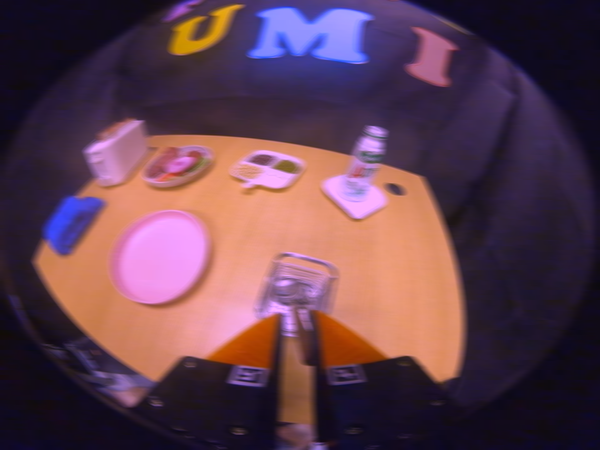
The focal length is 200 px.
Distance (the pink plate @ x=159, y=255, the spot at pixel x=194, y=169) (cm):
30.6
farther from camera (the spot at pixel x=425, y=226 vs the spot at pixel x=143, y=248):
spot at pixel x=425, y=226
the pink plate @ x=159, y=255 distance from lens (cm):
32.0
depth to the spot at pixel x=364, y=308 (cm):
29.8
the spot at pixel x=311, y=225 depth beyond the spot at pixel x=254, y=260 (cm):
7.6
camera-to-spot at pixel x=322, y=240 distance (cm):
40.1
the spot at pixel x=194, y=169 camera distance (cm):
50.0
